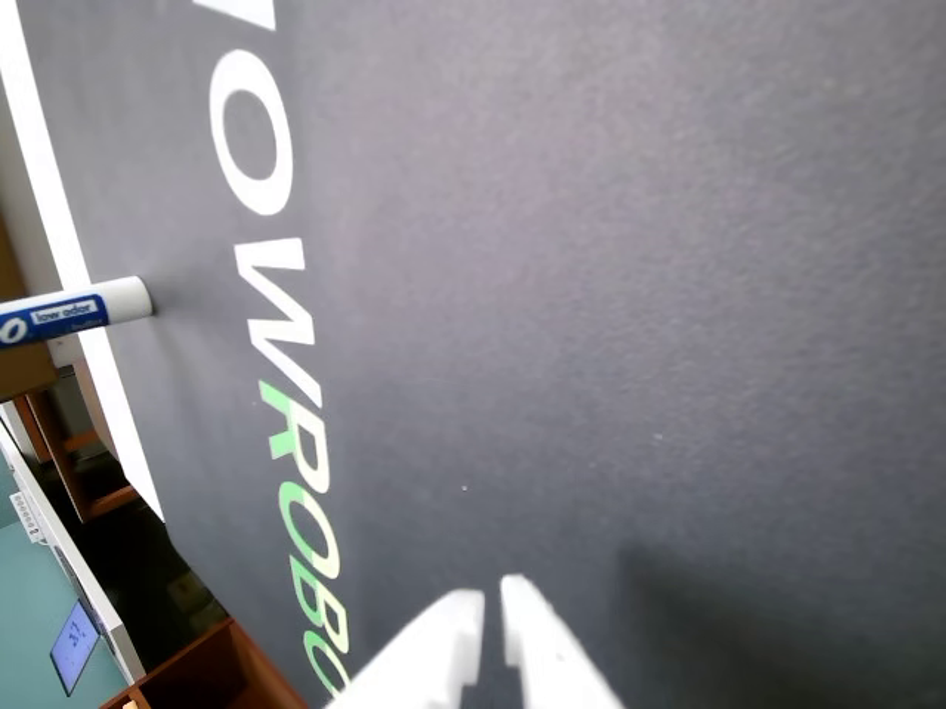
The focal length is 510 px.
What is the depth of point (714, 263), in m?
0.068
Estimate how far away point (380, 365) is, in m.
0.127
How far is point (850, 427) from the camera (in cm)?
6.4
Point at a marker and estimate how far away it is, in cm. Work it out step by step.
Location: (37, 318)
Opposite edges: (68, 291), (77, 332)
Span in pixels = sqrt((77 - 68)^2 + (332 - 291)^2) = 42 px
Physical span ≈ 1.6 cm
Depth = focal length * physical span / span in pixels = 510 * 1.6 / 42 = 19.4 cm
